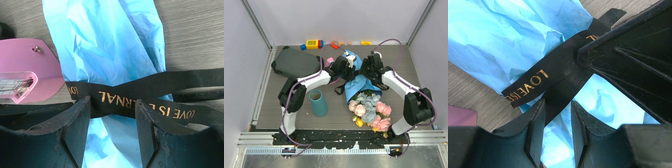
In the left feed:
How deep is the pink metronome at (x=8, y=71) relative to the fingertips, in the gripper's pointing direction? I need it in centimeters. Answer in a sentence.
In the pointing direction, the distance still to close between the jaws and the pink metronome at (x=8, y=71) is 6.8 centimeters.
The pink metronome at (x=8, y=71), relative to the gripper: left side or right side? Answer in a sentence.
The pink metronome at (x=8, y=71) lies to the gripper's left.
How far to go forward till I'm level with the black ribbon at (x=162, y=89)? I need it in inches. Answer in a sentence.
Ignoring sideways offset, the black ribbon at (x=162, y=89) is ahead of the fingertips along the approach axis by 0.8 inches.
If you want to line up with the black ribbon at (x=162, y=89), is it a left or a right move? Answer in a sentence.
For alignment with the black ribbon at (x=162, y=89), the direction of travel is right.
